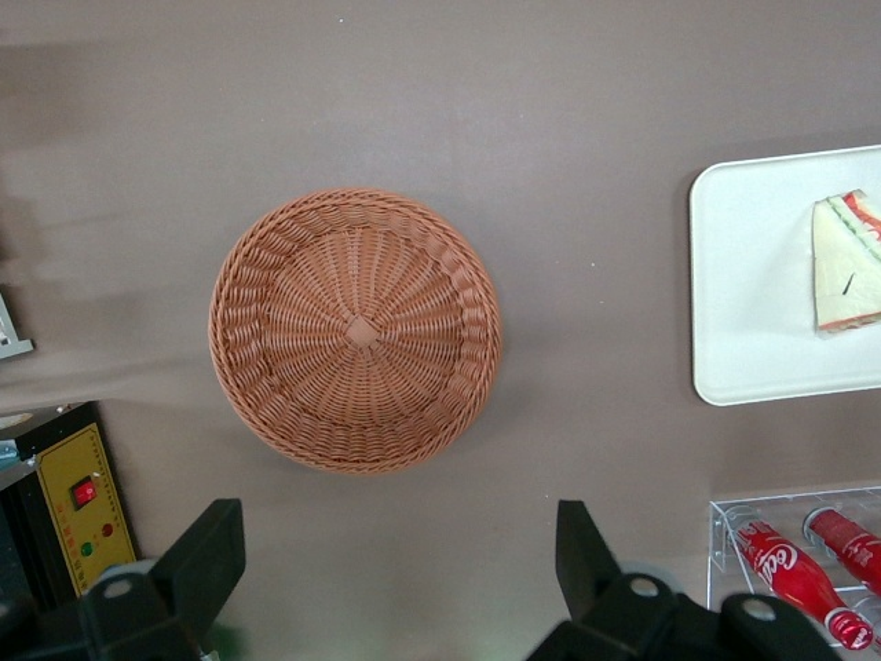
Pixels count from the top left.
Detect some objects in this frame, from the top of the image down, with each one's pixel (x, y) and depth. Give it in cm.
sandwich wedge: [847, 227], 54.3 cm
round wicker basket: [353, 331], 57.6 cm
white rectangular tray: [756, 338], 59.4 cm
black and yellow machine: [64, 522], 52.2 cm
red soda bottle: [858, 550], 56.9 cm
clear plastic bin: [728, 573], 65.1 cm
red soda bottle: [792, 574], 52.2 cm

